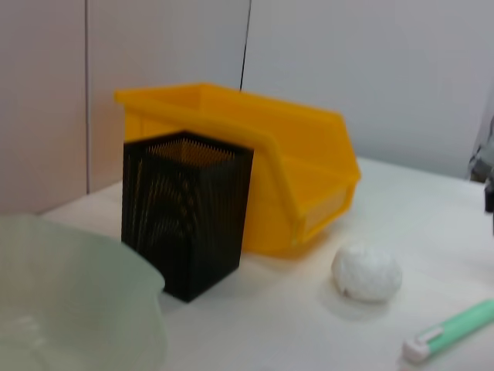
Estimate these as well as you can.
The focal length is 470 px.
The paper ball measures 5.4 cm across.
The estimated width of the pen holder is 9.7 cm.
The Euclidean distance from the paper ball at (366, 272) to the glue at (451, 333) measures 7.0 cm.
